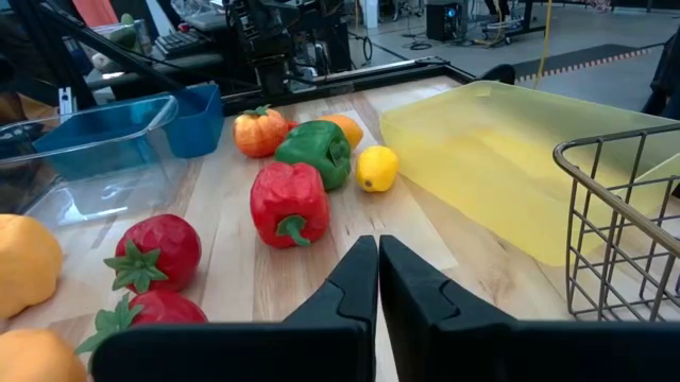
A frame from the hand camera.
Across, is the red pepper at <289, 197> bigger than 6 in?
No
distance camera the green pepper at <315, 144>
14.8 in
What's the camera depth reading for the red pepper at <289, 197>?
11.7 in
